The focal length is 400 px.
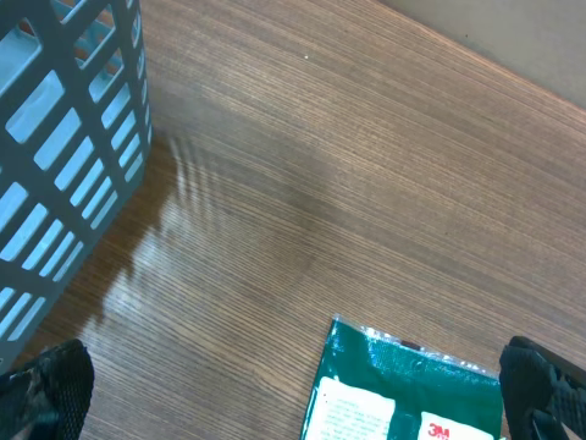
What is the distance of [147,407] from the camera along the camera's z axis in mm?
261

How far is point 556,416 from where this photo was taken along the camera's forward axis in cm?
7.2

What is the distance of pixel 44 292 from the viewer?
0.22 metres

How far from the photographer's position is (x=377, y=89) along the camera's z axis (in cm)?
37.9

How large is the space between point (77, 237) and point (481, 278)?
0.983 feet

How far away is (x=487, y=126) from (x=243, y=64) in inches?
9.54

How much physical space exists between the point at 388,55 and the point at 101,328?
0.35 metres

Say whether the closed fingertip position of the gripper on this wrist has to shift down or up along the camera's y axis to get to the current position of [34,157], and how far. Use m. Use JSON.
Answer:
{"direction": "up", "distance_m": 0.058}

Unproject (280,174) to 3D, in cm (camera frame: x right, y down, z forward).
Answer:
(-1.1, -3.8, 33.3)

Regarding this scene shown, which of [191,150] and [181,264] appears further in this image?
[191,150]

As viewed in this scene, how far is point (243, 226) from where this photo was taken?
0.31m

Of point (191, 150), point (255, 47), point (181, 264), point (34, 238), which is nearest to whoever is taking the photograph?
point (34, 238)

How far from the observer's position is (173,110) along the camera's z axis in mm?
341

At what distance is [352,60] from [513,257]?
0.23 metres

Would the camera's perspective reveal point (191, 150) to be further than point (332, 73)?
No

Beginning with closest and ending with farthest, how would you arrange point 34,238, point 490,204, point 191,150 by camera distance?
point 34,238
point 191,150
point 490,204

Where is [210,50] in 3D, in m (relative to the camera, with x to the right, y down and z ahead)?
(-0.076, -0.157, 0.368)

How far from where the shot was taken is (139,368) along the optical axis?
26.8cm

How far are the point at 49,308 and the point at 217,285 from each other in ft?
0.35

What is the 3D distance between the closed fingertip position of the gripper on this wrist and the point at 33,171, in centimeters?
13.1

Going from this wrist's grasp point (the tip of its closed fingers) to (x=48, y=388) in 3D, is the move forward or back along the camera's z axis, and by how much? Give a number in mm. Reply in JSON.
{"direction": "back", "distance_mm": 18}

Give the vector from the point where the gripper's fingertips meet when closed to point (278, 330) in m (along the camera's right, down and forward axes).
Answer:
(-0.011, 0.047, 0.194)

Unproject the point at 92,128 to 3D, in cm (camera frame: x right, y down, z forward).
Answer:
(-9.4, -4.3, 18.6)

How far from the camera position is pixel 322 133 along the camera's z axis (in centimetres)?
35.3

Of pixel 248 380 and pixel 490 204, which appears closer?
pixel 248 380

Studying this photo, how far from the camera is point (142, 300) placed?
284 millimetres

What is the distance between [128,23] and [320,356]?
0.23 m
